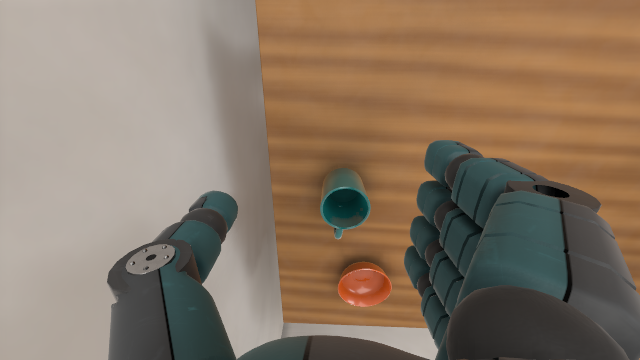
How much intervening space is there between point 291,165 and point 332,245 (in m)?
0.178

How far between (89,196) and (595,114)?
1.970ft

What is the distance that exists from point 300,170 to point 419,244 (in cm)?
25.5

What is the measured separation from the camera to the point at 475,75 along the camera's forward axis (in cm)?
31.9

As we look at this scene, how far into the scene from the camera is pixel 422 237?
15.8cm

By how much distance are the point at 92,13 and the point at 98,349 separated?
0.269 meters

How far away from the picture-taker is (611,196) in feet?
1.273

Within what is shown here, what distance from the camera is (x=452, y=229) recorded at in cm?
12.0

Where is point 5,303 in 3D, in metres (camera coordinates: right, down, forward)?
(-0.182, 0.071, 0.136)

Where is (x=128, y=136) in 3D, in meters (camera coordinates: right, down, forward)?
(-0.177, -0.040, 0.218)

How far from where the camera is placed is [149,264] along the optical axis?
0.326 ft

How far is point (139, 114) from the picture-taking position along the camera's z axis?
23.0 cm

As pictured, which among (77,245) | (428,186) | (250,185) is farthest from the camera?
(250,185)

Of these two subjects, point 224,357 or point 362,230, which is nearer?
point 224,357

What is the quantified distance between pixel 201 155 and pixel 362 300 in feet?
1.304

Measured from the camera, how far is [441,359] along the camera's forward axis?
6.8cm

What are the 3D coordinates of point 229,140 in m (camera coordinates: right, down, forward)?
(-0.170, -0.074, 0.443)

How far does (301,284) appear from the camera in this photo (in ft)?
1.636

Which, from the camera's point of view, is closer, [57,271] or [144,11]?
[57,271]

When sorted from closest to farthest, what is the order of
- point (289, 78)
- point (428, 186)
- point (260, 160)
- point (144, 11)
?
point (428, 186) < point (144, 11) < point (289, 78) < point (260, 160)

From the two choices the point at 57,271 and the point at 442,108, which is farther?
the point at 442,108

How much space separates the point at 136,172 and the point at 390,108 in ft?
1.039

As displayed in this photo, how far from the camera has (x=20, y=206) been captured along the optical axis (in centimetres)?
14.2
